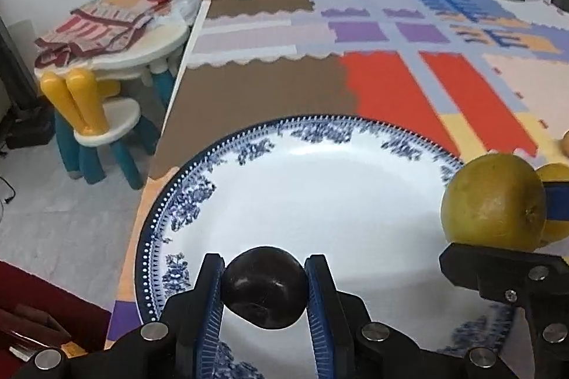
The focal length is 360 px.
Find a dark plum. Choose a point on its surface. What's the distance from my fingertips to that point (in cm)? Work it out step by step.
Where the fingertips would meet: pixel (263, 267), depth ≈ 13.1 cm
Dark plum: pixel (264, 287), depth ≈ 9.8 cm
Ahead = object depth − fingertip depth = 9.8 − 13.1 = -3.3 cm
Right of the fingertips ≈ 0.0 cm
Down from the fingertips ≈ -0.3 cm
Distance = √(ahead² + right² + down²) = √((-3.3)² + 0.0² + (-0.3)²) = 3.3 cm
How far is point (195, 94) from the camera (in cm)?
32.8
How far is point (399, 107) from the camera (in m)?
0.290
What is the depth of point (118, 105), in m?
1.185
